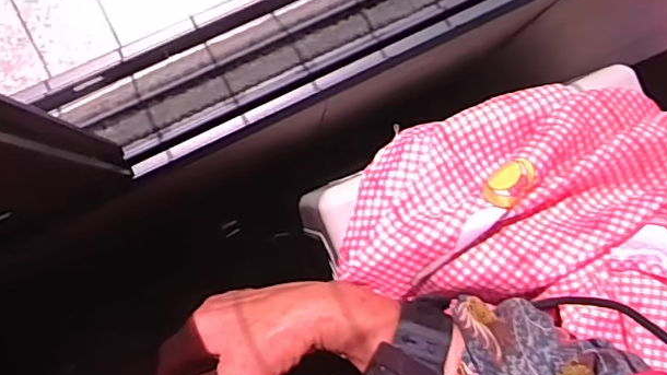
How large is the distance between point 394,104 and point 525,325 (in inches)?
10.99

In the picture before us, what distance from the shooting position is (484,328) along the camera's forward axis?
1.288ft

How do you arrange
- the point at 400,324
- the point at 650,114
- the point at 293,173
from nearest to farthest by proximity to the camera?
the point at 400,324, the point at 650,114, the point at 293,173

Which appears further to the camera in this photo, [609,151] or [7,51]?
[7,51]

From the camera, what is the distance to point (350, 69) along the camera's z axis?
0.462m

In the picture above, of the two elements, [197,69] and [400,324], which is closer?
[400,324]

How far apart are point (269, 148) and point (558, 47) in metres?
0.301

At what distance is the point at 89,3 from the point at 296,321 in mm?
308

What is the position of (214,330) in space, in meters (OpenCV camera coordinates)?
(-0.075, 0.090, 0.398)

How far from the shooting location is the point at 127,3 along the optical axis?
0.490 metres

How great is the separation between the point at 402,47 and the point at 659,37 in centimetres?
20.4

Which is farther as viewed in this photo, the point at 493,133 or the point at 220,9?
the point at 220,9

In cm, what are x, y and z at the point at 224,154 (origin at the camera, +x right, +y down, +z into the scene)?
(-10.4, -3.2, 58.4)

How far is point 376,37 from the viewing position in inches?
18.19

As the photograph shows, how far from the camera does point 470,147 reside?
1.413ft

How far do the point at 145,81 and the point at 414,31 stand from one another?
0.690 ft

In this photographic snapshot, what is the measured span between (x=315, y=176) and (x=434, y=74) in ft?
0.515

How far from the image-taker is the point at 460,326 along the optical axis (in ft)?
1.316

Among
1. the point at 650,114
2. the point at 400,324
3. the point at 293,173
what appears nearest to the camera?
the point at 400,324

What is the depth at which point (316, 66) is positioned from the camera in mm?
459

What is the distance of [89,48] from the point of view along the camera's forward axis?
485 millimetres

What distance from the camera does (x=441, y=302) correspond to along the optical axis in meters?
0.412

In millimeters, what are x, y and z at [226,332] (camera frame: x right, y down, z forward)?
(-67, 91, 396)
